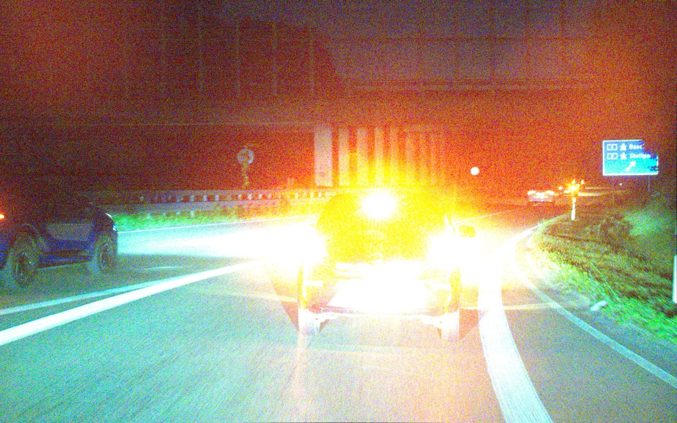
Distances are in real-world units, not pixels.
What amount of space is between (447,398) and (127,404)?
2.42 meters

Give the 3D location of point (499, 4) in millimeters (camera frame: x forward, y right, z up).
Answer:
(66491, 8995, 11113)

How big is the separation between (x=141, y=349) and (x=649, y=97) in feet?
50.8

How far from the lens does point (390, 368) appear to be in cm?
1068

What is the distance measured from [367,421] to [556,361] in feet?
12.2

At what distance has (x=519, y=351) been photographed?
11997mm

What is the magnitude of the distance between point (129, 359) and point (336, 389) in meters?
2.24

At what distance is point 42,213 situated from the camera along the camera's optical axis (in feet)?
55.6

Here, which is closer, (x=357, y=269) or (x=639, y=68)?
(x=357, y=269)

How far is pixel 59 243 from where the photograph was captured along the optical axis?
17182 millimetres

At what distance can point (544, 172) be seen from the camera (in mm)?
61869

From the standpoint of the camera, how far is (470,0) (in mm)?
66423

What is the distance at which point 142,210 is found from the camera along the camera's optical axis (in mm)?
37217

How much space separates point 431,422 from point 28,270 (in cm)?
969

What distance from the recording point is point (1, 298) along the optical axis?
15.9 metres

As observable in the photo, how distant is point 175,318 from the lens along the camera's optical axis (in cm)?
1409

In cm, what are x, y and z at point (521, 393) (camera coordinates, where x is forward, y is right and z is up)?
(958, 147, -147)

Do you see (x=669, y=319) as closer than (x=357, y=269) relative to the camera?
No

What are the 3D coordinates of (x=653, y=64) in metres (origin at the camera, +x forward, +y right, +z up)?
(23.61, 6.20, 2.78)

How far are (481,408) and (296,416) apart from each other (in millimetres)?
1418

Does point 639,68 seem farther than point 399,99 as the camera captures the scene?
No

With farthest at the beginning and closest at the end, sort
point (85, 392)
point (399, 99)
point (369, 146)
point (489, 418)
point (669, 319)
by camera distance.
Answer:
point (369, 146)
point (399, 99)
point (669, 319)
point (85, 392)
point (489, 418)

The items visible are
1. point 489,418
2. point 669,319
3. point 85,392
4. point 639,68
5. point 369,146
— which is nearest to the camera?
point 489,418
